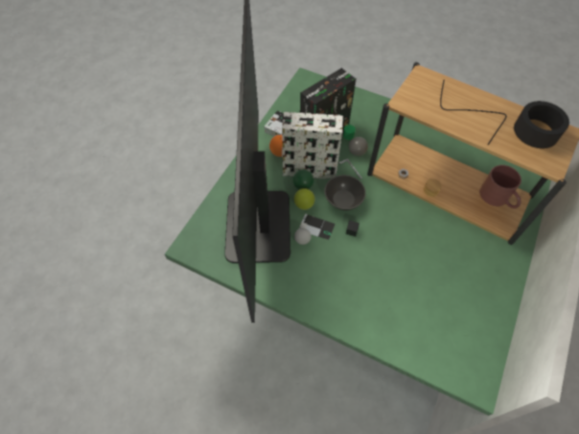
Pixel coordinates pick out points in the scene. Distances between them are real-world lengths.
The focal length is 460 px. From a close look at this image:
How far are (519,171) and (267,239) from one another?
760 mm

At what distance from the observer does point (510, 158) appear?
1.007 m

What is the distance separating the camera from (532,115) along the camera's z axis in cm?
105.5

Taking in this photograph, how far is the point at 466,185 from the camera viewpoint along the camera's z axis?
4.238ft

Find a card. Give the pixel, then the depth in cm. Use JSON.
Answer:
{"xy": [317, 226], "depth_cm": 123.3}

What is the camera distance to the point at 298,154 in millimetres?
1233

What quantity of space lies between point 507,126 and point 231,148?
135.6 centimetres

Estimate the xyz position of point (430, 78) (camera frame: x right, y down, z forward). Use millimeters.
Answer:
(353, -347, 1141)

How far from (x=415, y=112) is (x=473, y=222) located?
36.1 cm

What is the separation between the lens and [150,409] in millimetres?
1568

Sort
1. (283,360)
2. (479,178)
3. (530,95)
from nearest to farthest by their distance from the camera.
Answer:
1. (479,178)
2. (283,360)
3. (530,95)

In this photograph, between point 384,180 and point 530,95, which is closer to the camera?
point 384,180

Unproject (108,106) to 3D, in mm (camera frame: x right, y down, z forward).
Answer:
(-906, -553, 2305)

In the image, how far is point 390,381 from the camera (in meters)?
1.612

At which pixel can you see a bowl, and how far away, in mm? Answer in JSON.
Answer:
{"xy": [344, 193], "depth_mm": 1285}

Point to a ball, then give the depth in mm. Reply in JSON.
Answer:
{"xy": [358, 147], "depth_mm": 1314}

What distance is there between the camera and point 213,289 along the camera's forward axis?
1.793 metres

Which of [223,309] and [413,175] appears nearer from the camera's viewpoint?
[413,175]

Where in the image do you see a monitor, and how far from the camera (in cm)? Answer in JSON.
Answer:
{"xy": [279, 200], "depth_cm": 126.5}

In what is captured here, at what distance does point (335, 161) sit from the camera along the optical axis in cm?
124.3

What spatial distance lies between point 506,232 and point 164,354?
1.209 m
